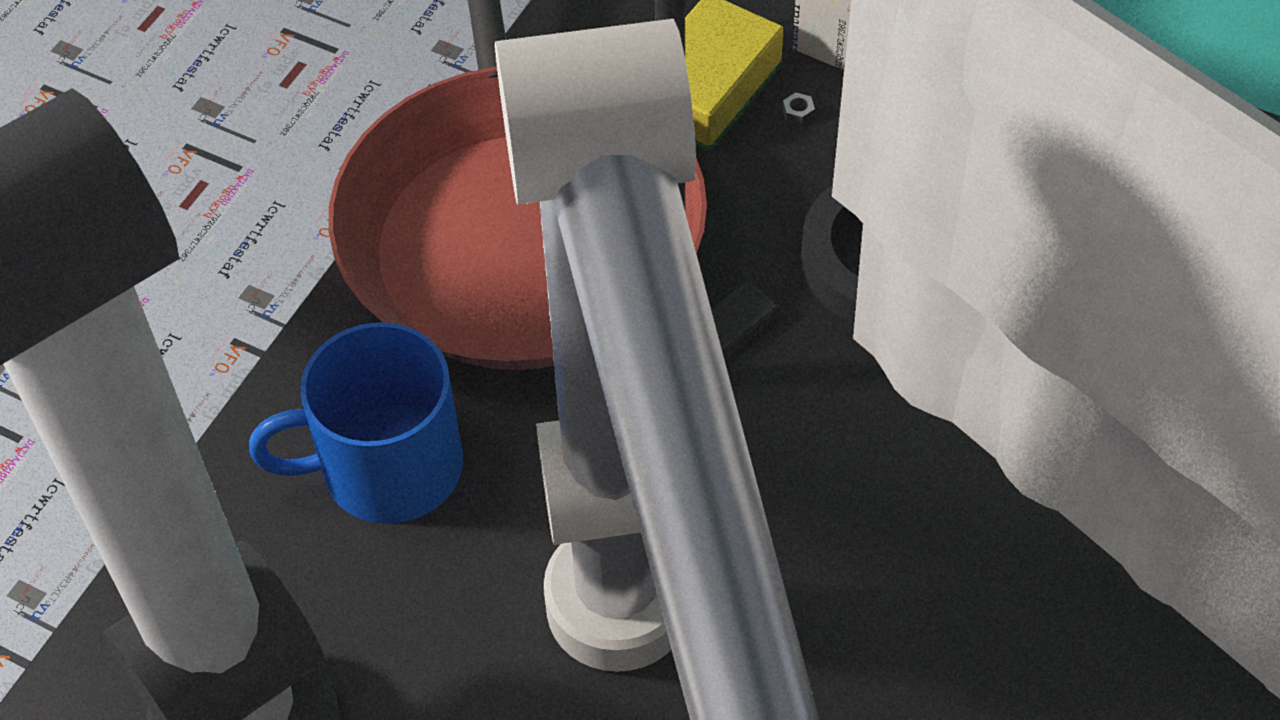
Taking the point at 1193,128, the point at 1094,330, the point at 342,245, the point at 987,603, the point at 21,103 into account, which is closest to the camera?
the point at 1193,128

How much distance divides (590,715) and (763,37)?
0.492 m

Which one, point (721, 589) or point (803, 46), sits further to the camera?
point (803, 46)

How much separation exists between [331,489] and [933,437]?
0.364 m

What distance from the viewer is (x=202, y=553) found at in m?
0.916

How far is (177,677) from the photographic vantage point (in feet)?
3.230

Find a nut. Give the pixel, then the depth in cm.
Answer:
(798,103), 136.3 cm

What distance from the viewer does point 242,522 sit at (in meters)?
1.189

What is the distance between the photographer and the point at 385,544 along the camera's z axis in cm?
117.9

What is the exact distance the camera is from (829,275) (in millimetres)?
1255

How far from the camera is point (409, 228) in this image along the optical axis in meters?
1.308

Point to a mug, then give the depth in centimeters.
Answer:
(374, 405), 122.6 centimeters

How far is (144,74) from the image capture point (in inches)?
88.88

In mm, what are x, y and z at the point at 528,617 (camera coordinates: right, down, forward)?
(-64, 148, 1150)

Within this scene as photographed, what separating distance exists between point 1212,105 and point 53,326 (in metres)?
0.434

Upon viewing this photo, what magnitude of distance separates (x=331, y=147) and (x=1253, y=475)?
151.8 centimetres

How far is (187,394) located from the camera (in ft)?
6.592

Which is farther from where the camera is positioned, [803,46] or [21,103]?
[21,103]

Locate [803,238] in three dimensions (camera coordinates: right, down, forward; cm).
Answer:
(10.4, -7.7, 127.2)
